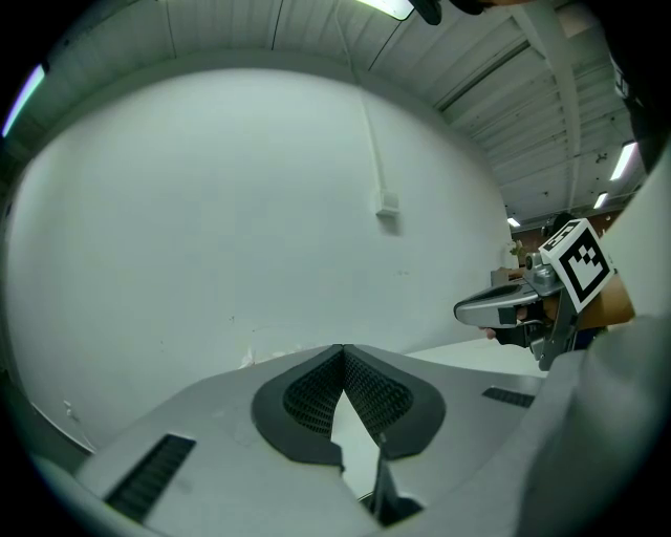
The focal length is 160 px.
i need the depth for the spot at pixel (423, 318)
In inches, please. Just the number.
23.7
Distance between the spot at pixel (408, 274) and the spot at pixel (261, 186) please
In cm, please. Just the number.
60.2
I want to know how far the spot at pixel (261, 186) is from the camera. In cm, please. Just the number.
42.9
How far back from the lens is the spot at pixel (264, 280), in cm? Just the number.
41.5
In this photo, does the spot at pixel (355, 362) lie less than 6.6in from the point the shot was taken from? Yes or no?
Yes.
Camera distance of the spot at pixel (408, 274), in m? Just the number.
0.590
